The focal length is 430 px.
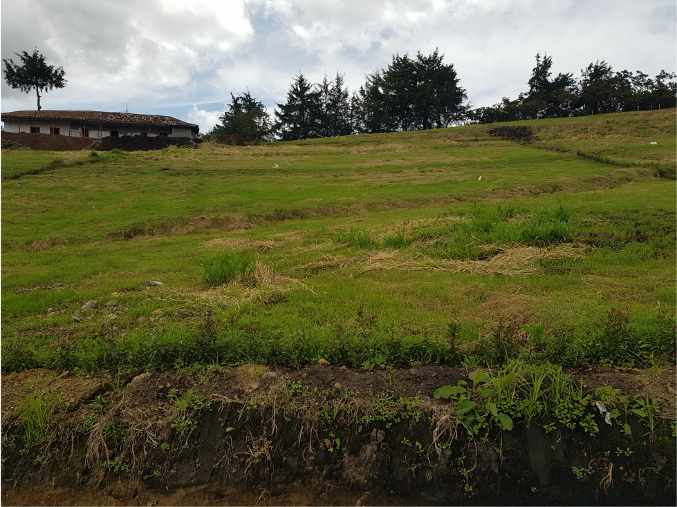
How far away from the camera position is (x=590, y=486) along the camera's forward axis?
334 centimetres

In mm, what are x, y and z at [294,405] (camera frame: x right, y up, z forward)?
(-392, -1374, 3867)

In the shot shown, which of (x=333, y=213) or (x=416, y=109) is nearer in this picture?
(x=333, y=213)

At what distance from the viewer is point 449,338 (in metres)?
4.65

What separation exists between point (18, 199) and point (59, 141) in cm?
1997

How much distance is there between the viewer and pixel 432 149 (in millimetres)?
31719

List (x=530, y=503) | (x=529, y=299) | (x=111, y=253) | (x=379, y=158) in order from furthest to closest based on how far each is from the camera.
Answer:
(x=379, y=158)
(x=111, y=253)
(x=529, y=299)
(x=530, y=503)

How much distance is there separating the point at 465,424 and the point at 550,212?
7836mm

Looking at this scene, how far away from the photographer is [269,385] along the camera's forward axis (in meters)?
4.11

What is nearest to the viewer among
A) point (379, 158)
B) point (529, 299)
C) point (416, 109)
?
point (529, 299)

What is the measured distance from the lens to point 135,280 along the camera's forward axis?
746cm

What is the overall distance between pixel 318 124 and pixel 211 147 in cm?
2519

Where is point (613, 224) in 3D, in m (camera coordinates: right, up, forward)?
(5.95, 0.62, 9.27)

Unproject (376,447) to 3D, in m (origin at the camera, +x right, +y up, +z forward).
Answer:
(0.32, -1.62, 3.59)

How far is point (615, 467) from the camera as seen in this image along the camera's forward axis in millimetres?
3398

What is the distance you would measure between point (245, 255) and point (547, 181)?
1501 cm

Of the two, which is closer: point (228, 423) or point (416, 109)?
point (228, 423)

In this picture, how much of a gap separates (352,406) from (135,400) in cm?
204

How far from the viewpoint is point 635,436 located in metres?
3.52

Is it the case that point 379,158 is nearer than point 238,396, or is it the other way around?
point 238,396

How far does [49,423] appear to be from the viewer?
3.80 metres

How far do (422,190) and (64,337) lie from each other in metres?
14.6

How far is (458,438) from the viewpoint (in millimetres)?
3572
